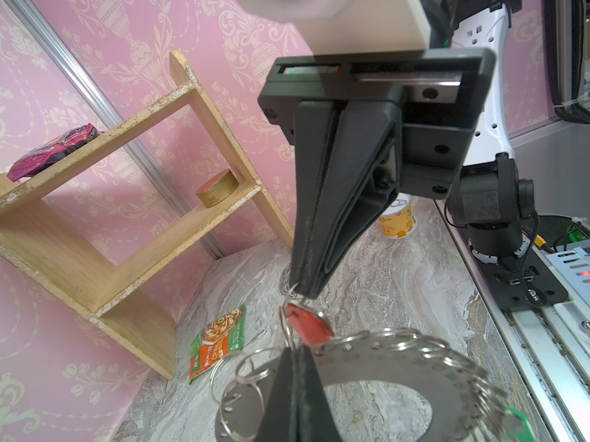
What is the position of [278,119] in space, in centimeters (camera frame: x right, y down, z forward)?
(-0.9, -5.1, 13.3)

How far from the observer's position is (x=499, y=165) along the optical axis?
289mm

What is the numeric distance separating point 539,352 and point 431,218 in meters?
0.269

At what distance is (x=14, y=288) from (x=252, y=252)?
0.507 meters

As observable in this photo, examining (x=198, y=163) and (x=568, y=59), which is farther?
(x=198, y=163)

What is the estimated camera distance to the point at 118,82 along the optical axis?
671 millimetres

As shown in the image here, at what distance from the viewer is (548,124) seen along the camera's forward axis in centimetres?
52.3

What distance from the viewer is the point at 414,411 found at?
11.48 inches

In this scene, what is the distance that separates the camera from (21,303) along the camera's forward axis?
1.571 ft

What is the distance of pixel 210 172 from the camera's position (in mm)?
775

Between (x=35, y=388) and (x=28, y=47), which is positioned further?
(x=28, y=47)

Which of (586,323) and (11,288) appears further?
(11,288)

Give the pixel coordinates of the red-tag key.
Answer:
(308, 323)

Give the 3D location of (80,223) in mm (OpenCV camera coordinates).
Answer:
(-510, 5, 596)

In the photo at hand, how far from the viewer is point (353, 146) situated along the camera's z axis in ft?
0.323

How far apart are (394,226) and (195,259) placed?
0.662 metres

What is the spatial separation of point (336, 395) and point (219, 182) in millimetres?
445

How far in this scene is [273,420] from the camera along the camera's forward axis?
0.207ft
